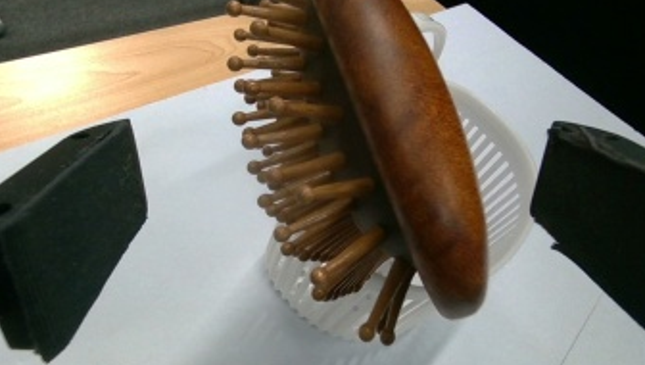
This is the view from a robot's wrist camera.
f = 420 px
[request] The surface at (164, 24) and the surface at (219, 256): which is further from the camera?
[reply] The surface at (164, 24)
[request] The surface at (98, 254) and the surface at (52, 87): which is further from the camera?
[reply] The surface at (52, 87)
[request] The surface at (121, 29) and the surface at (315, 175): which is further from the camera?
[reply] The surface at (121, 29)
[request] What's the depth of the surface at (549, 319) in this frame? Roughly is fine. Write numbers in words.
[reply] Two hundred eighty-one millimetres
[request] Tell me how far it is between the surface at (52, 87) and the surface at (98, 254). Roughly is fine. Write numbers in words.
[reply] Two hundred eighty-eight millimetres
